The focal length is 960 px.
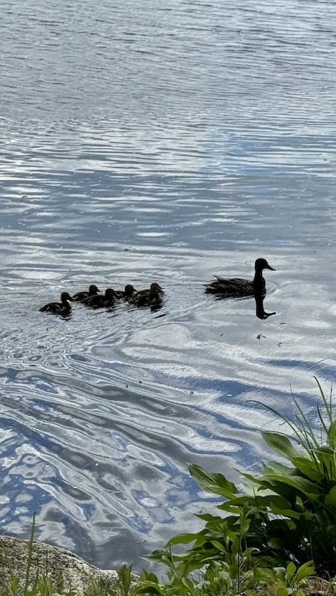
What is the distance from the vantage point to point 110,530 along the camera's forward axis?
6589 millimetres

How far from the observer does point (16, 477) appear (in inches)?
285

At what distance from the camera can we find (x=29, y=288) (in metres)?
11.2

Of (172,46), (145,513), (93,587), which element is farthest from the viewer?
(172,46)

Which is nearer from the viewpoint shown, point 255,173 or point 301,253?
point 301,253

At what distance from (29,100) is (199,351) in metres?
11.8

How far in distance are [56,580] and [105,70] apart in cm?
1895

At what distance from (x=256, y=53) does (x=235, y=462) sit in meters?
18.2

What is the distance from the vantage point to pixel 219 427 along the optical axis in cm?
790

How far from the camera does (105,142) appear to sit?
17309 millimetres

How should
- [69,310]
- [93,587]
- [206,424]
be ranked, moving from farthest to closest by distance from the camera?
[69,310], [206,424], [93,587]

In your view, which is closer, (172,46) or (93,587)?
(93,587)

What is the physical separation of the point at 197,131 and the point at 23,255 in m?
6.56

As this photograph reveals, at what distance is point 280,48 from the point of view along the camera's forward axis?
2427 centimetres

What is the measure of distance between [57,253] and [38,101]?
27.3 ft

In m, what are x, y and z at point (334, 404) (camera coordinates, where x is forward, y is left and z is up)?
(8.06, -1.41, -0.90)

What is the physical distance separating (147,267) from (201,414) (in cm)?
400

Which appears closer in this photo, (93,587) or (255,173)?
(93,587)

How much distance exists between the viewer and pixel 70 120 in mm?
18675

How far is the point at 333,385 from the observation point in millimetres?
8535

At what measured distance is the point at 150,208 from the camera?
1398 cm

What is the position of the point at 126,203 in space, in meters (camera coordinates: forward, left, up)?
(14.27, 0.61, 1.40)

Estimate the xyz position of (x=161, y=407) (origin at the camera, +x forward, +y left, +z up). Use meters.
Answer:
(8.32, 0.05, -0.96)
